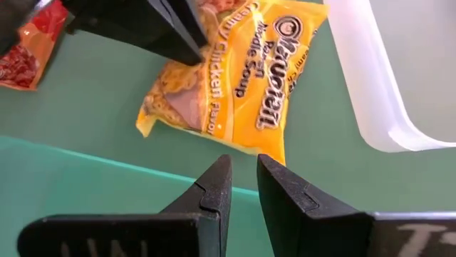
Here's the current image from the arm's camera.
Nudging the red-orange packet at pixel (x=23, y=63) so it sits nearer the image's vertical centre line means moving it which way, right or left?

right

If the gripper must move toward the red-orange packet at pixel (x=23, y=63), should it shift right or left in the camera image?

left

